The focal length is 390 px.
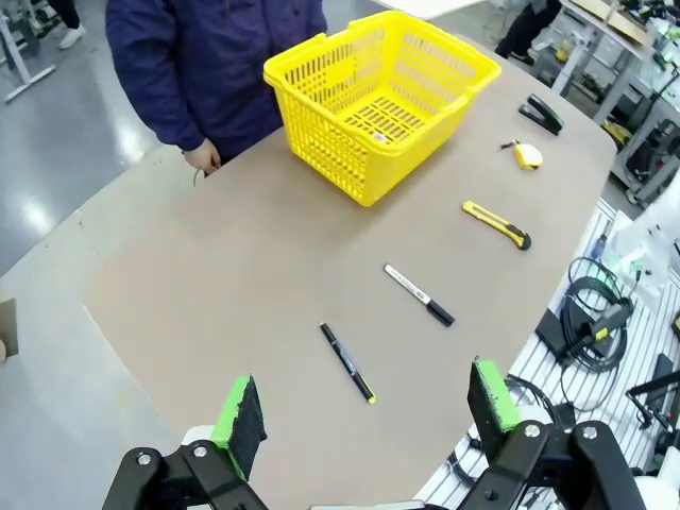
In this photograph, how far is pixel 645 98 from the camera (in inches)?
75.86

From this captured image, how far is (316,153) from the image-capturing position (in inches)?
24.06

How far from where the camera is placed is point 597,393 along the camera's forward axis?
672 mm

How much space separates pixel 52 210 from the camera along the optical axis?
161.2cm

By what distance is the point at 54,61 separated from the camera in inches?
88.01

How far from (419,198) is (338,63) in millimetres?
286

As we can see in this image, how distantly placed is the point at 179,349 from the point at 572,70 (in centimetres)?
241.4

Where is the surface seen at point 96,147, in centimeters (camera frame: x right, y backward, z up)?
(-138.4, -182.8, 63.5)

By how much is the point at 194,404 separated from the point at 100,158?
188.1 cm

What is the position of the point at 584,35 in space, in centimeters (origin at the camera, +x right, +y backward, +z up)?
(139.0, -158.3, 125.7)

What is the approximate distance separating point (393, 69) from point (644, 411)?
0.92 metres

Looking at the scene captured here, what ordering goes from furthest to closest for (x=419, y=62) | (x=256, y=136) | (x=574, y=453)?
(x=256, y=136) > (x=419, y=62) > (x=574, y=453)

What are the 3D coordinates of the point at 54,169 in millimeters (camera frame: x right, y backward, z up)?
(-1623, -1733, 508)

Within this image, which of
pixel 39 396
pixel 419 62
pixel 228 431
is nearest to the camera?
pixel 228 431

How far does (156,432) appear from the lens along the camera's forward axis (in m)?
1.19

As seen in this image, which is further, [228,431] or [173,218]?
[173,218]

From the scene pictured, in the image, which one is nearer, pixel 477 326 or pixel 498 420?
pixel 498 420

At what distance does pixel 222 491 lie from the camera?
7.7 cm

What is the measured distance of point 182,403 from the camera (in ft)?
1.57

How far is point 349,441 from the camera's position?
0.48m

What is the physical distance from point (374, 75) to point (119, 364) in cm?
133.9

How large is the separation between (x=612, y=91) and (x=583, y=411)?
6.085 feet

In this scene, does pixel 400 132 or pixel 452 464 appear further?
pixel 400 132
